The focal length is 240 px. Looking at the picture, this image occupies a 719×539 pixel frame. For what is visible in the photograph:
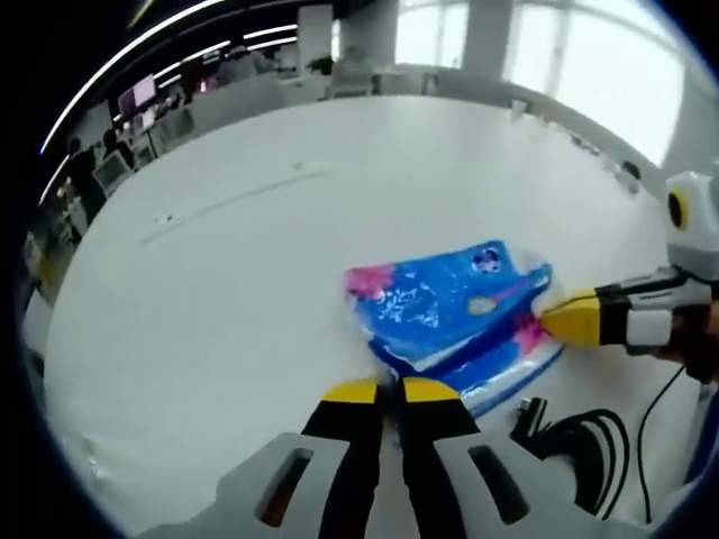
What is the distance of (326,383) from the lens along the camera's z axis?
123 mm

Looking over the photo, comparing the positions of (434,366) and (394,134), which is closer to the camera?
(434,366)

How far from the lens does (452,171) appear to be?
286mm

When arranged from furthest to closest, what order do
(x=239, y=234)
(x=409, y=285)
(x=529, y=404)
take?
(x=239, y=234) > (x=409, y=285) > (x=529, y=404)

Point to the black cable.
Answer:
[579,432]

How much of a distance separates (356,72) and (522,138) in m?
2.604

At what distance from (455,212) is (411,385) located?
0.180 m

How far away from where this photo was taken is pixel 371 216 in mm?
215

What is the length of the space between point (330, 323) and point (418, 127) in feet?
1.446

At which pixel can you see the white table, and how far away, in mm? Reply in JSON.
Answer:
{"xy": [224, 257], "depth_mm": 179}

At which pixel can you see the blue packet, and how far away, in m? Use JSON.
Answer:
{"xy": [456, 310], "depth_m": 0.136}

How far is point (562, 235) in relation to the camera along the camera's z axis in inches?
8.58

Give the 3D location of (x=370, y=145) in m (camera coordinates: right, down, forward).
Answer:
(-0.020, -0.205, 0.334)

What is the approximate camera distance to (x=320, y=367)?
0.422ft

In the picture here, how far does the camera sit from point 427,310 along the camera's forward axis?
0.136 metres

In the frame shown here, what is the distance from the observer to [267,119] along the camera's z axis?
0.515 m

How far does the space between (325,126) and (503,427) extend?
0.538 meters

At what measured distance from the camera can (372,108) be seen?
0.534 m

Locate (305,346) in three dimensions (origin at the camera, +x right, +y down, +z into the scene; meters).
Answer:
(-0.048, 0.043, 0.136)

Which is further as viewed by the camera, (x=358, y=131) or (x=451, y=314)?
(x=358, y=131)
